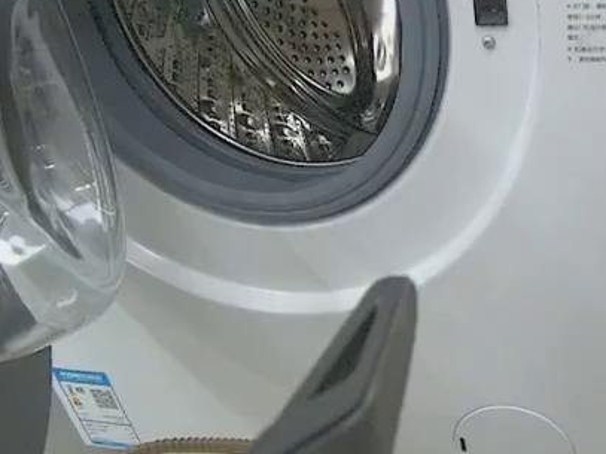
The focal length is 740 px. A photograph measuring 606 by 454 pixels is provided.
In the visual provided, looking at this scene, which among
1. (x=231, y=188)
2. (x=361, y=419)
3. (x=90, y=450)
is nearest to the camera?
(x=361, y=419)

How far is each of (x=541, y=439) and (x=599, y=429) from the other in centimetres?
5.6

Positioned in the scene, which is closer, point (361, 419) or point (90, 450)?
point (361, 419)

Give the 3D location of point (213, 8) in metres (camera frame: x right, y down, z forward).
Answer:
(-0.084, -0.220, 0.800)

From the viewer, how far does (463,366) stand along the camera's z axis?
0.606 metres

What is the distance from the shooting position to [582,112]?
0.453m

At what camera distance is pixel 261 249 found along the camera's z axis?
0.663 metres

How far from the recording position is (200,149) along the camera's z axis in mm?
701

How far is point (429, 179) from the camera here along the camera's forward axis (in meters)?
0.554

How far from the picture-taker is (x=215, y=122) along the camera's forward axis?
2.478 ft

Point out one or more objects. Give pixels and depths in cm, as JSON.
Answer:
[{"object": "white washing machine", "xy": [559, 98], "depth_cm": 45.6}]

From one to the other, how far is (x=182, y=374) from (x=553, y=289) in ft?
1.277

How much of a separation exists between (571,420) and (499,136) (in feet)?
0.851

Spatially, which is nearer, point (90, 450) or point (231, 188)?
point (231, 188)

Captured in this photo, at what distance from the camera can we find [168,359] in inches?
29.93

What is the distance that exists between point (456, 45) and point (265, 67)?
41.7 centimetres

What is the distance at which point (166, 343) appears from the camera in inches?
29.54

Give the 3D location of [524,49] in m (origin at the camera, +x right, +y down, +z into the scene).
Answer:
(0.143, -0.120, 0.471)
